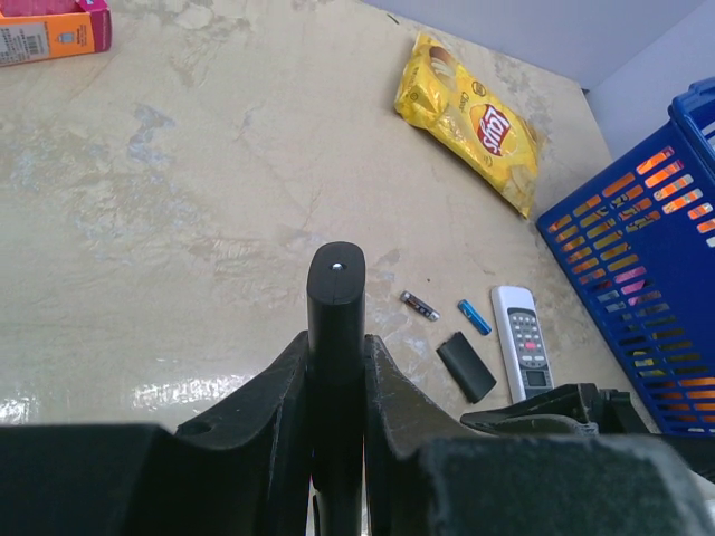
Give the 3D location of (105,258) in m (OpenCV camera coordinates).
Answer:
(-0.181, -0.009, 0.302)

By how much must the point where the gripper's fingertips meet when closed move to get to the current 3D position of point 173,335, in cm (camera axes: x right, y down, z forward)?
(-12.6, 2.1, 15.7)

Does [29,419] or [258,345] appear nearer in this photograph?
[29,419]

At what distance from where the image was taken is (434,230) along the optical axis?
1.559ft

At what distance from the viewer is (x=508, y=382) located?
446mm

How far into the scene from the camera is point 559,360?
49.8cm

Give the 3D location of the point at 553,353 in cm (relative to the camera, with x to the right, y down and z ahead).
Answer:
(21.7, 9.4, 49.8)

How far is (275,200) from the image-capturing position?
15.33 inches

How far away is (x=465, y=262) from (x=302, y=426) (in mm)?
397

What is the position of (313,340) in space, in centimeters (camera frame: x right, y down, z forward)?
(-1.2, 1.6, 10.0)

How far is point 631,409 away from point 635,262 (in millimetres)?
305

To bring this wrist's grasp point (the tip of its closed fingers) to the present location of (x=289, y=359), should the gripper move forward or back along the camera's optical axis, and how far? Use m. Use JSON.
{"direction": "back", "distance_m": 0.031}

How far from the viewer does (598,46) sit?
75.1 cm

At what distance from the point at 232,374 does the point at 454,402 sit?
0.205 metres

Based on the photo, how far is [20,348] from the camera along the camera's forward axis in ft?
0.853

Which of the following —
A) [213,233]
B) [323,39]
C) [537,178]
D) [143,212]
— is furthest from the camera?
[537,178]

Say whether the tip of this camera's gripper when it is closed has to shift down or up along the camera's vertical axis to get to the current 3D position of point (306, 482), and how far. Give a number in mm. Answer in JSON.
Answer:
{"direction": "down", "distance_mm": 33}

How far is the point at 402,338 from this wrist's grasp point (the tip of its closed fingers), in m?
0.259

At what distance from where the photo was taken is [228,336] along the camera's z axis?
0.324 m

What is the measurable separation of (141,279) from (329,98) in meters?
0.280

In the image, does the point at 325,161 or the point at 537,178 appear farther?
the point at 537,178

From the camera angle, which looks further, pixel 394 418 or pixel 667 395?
pixel 667 395

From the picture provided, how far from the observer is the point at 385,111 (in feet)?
1.677

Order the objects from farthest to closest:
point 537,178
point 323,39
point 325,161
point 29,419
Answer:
point 537,178 → point 323,39 → point 325,161 → point 29,419

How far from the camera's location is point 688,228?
43.2 centimetres

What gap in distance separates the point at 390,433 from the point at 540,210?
1.911 feet

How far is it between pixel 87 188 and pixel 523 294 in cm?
42.5
